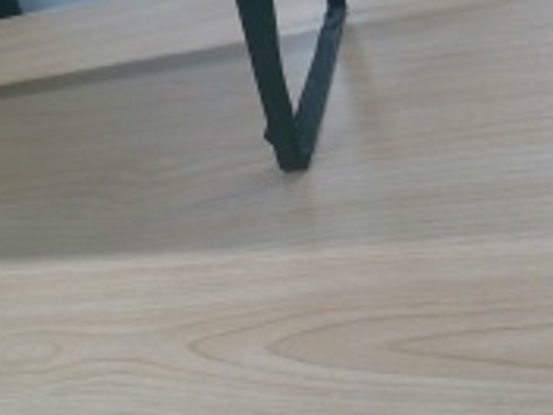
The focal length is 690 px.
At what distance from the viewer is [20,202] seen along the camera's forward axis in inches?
14.20

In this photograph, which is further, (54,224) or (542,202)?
(54,224)

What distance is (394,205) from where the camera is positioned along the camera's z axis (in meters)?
0.284

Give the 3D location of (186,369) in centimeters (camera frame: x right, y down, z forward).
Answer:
(-3.1, 5.5, 23.1)

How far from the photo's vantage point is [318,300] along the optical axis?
0.808ft

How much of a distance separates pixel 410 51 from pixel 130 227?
20.2 centimetres

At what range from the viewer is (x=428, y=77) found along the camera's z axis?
377 mm

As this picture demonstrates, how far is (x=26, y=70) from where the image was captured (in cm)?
56.9

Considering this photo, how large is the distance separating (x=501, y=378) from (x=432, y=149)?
0.443 ft

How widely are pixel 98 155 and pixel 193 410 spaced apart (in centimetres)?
21.2

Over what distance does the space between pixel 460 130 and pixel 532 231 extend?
8.3cm

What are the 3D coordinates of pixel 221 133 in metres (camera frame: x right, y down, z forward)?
(-0.031, -0.041, 0.376)

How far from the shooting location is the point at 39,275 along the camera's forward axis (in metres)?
0.297

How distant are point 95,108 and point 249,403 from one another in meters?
0.296

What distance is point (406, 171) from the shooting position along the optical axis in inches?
11.98

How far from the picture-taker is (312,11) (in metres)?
0.517

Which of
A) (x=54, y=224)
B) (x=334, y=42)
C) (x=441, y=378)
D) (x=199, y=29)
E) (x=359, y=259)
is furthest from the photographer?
(x=199, y=29)

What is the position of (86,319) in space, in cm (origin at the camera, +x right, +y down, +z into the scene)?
(-7.5, 4.4, 26.4)

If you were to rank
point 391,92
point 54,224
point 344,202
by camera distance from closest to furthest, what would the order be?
1. point 344,202
2. point 54,224
3. point 391,92

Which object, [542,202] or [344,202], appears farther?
[344,202]

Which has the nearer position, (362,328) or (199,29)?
(362,328)

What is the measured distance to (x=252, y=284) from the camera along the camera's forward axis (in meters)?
0.261
